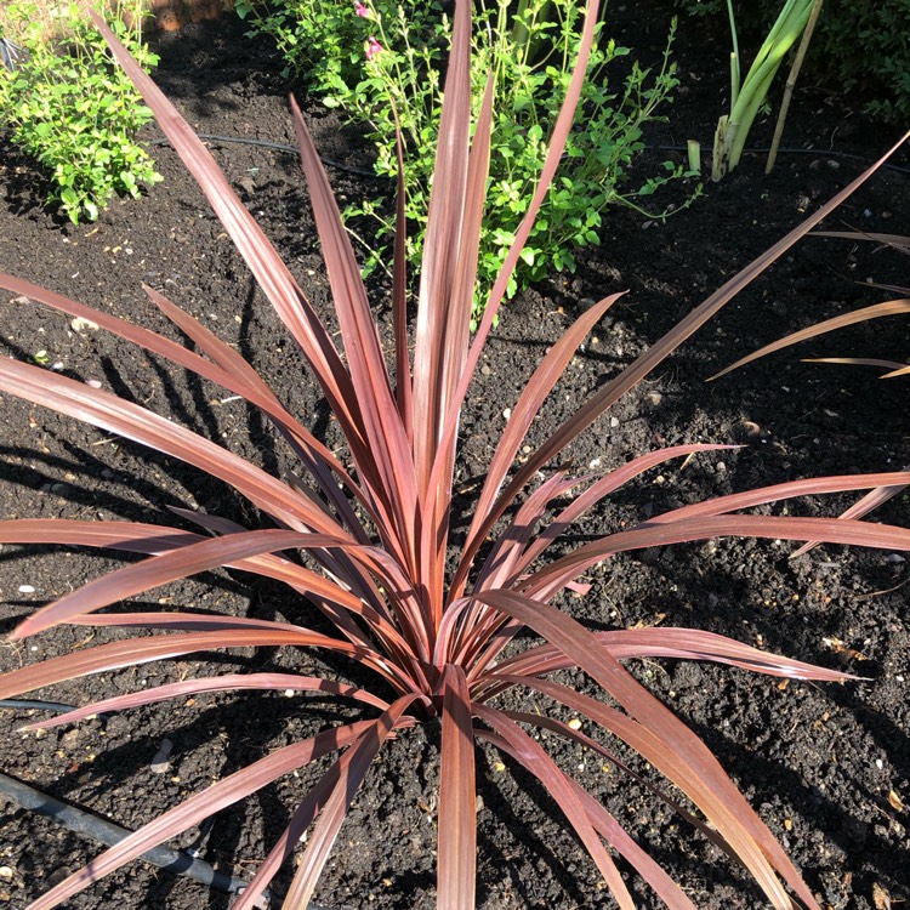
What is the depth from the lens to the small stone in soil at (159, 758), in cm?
140.5
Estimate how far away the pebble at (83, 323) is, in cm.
212.2
